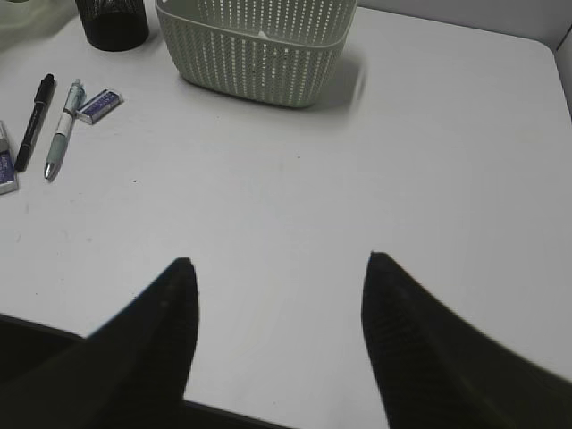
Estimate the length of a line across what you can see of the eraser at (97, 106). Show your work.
Physical size ≈ 4.8 cm
Edges: (80, 120), (116, 93)
Apparent size = √((116 - 80)² + (120 - 93)²) = 45 px
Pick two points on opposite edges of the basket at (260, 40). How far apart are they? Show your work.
Physical size ≈ 18.7 cm
Edges: (170, 54), (340, 54)
Apparent size = 340 - 170 = 170 px
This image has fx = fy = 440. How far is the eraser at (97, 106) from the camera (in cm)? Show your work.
Distance from the camera = focal length · physical size / apparent size = 440 · 4.8 / 45 = 46.9 cm
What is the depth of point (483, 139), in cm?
49.9
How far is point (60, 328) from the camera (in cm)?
33.3
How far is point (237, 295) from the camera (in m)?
0.358
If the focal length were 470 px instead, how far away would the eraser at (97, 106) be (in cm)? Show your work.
Distance from the camera = focal length · physical size / apparent size = 470 · 4.8 / 45 = 50.1 cm
